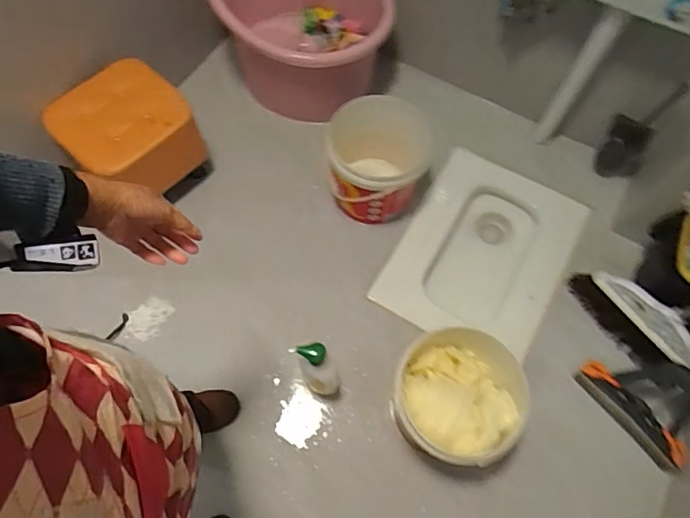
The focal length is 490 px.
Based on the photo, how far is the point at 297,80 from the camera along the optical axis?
1367 millimetres

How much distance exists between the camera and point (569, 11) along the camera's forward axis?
114.0 cm

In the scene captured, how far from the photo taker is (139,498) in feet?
1.31

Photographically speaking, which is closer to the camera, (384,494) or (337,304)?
(384,494)

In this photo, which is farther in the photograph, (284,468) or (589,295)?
(589,295)

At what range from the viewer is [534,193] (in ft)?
4.65

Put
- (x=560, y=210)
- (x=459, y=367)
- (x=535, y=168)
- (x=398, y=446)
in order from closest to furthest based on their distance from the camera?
1. (x=459, y=367)
2. (x=398, y=446)
3. (x=560, y=210)
4. (x=535, y=168)

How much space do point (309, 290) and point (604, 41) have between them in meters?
0.94

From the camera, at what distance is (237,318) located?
124.9 cm

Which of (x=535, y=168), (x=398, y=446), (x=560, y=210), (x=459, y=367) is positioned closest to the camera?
(x=459, y=367)

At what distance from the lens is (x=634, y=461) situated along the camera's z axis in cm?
103.0

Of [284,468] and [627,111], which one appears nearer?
[284,468]

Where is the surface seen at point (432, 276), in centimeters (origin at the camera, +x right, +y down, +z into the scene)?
(23.6, 4.6, 132.7)

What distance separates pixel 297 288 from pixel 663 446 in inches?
36.65

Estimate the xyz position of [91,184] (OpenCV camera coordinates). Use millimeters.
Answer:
(-241, -71, 466)

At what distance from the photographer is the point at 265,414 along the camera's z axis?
3.828 ft

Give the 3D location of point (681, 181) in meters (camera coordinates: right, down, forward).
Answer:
(0.771, -0.177, 1.122)

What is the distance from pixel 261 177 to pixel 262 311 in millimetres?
438

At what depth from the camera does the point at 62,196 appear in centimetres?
42.2

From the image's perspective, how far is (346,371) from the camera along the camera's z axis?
1.22m

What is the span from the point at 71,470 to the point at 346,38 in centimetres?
142.8

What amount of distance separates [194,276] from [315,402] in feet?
1.53

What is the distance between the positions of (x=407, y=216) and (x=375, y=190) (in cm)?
22.2
